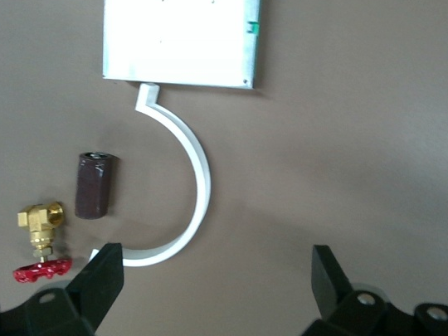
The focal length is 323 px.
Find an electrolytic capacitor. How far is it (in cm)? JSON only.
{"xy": [96, 185], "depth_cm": 30.9}
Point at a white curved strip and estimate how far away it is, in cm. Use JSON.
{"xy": [203, 179], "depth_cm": 29.4}
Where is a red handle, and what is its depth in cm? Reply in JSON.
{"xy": [42, 270], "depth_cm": 30.9}
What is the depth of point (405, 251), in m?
0.30
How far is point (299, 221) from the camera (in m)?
0.31
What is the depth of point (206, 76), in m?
0.27
